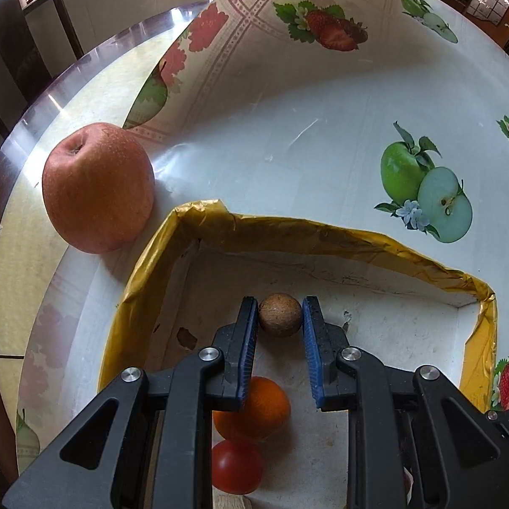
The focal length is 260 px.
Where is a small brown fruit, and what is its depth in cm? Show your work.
Position in the image: (280, 314)
Opposite edges: (280, 293), (280, 337)
Size in pixels = 337 - 293 = 44 px
True size ≈ 2.0 cm
Distance = focal length × true size / size in pixels = 260 × 2.0 / 44 = 11.8 cm
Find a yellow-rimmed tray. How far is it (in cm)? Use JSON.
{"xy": [334, 241], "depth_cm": 11.4}
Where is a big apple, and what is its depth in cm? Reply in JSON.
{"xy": [98, 189], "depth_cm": 9.9}
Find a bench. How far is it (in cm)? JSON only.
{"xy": [292, 130], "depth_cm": 17.0}
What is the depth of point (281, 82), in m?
0.17
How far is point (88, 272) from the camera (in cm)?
13.4
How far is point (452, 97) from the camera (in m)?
0.18
